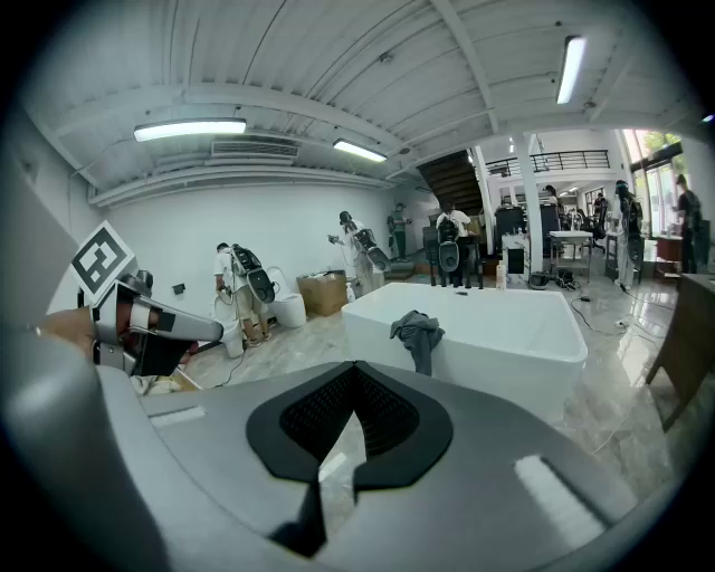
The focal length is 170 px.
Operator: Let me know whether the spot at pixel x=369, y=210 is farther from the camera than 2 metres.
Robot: yep
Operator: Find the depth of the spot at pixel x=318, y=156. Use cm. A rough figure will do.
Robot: 261 centimetres
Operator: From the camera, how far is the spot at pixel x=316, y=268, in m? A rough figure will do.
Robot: 3.20 metres
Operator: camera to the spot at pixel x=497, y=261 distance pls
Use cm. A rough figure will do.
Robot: 263 centimetres
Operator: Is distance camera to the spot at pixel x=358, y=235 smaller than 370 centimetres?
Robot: yep
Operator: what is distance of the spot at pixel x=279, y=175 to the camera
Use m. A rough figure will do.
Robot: 2.30 metres
